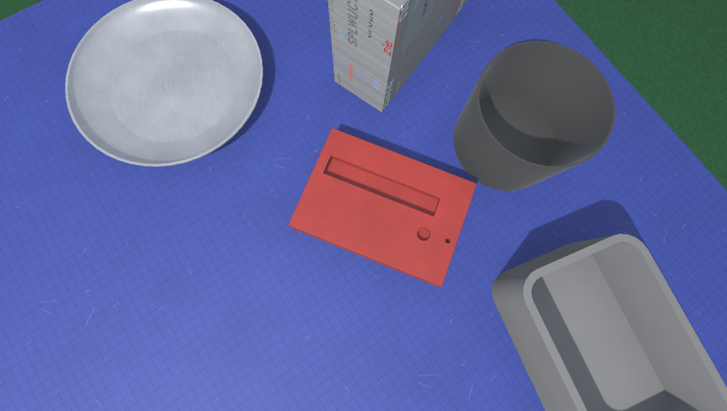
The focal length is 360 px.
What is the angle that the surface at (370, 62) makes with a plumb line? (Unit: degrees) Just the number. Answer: 0
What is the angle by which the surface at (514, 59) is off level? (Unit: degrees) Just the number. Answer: 88
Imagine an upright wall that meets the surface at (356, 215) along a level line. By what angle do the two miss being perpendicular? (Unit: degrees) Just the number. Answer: 0
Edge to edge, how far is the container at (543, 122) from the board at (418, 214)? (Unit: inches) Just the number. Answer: 0.4
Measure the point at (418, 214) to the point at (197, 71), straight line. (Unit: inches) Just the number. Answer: 10.3
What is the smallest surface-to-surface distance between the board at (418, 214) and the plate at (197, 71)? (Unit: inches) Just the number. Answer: 3.0
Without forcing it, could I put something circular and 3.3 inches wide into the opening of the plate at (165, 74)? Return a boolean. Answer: true
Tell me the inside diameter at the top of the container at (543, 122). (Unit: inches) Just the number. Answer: 4.1
